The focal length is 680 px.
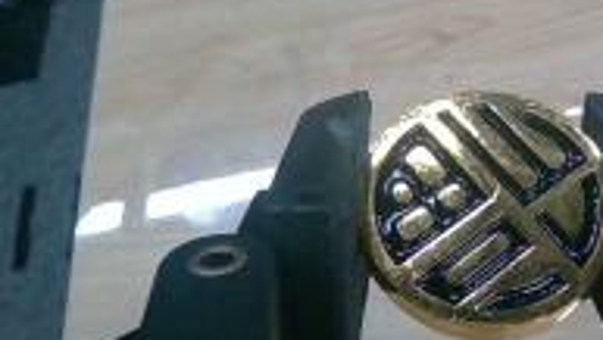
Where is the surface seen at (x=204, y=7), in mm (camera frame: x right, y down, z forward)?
(-42, -73, 309)

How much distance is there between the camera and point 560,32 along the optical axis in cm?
25.8

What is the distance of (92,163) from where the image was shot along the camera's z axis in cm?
26.6

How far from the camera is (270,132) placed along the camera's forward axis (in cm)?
25.7

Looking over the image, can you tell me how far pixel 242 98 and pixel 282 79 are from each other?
1.7 centimetres

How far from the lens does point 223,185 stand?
247mm

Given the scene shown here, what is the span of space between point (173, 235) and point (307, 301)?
0.558 feet

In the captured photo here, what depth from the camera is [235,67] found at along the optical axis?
0.923ft

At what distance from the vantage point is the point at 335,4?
29.4 centimetres

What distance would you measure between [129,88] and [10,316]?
2.599ft

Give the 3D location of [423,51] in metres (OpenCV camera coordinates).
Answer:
(0.049, -0.048, 0.266)

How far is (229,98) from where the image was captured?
272mm

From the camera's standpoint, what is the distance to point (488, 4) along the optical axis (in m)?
0.275

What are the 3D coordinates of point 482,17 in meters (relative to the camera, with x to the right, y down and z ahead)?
(0.075, -0.064, 0.271)

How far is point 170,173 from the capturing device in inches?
10.06
